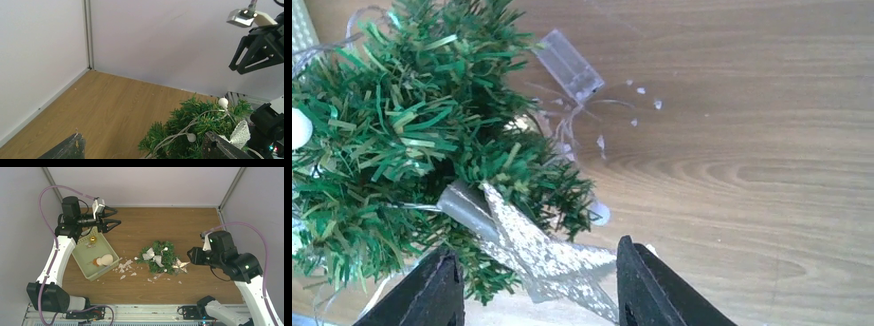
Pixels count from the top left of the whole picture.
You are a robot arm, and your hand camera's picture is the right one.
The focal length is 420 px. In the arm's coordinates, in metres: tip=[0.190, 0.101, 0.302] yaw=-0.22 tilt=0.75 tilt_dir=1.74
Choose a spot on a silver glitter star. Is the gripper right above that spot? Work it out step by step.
Silver glitter star: pixel (550, 262)
Spot straight below the gripper: (601, 247)
Error right in the picture: about -0.026 m
Error up in the picture: about -0.007 m
Picture right, in the arm's axes = (cos(yaw), sin(yaw)) = (cos(-0.22), sin(-0.22)) = (0.976, -0.218)
Picture up, in the arm's axes = (-sin(yaw), cos(yaw)) = (0.218, 0.976)
Move = error right * picture right + error up * picture up = -0.026 * (0.976, -0.218) + (-0.007) * (0.218, 0.976) = (-0.027, -0.001) m
New position = tip + move = (0.190, 0.101) + (-0.027, -0.001) = (0.163, 0.100) m
Length of the move = sqrt((-0.027)^2 + (-0.001)^2) = 0.027 m
Lined up (within 0.02 m)? 0.027 >= 0.02, so no
